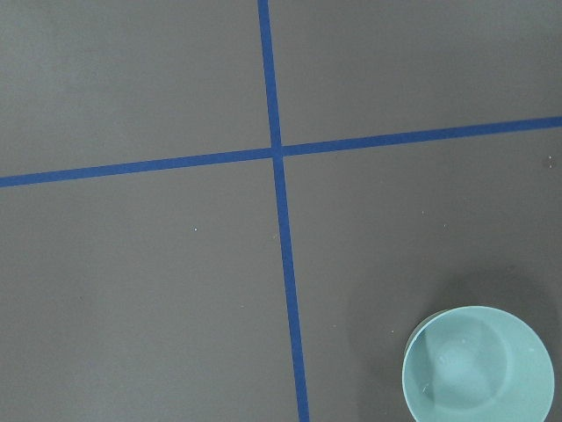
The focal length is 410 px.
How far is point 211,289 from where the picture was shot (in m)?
0.380

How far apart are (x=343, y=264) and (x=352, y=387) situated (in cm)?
11.5

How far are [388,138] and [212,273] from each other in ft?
0.671

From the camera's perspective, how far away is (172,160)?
0.378 m

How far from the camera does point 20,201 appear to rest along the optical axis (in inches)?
15.14

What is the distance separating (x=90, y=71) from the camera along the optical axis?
379mm

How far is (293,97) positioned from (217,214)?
0.128 metres

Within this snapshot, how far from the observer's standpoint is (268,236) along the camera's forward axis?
1.238ft

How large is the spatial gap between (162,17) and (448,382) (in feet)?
1.394

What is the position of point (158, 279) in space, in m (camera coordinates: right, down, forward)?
(-0.115, 0.062, 0.382)

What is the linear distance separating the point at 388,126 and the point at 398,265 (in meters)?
0.127

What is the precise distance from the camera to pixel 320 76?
1.221 ft

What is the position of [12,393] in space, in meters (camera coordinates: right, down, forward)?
(-0.258, 0.174, 0.390)

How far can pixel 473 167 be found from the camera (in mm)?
369

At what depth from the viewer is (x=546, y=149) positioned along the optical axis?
36.6cm

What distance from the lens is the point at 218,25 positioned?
1.227 ft

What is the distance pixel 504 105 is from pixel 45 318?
469 millimetres

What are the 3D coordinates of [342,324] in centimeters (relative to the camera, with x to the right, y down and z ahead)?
(5.7, 10.4, 37.7)
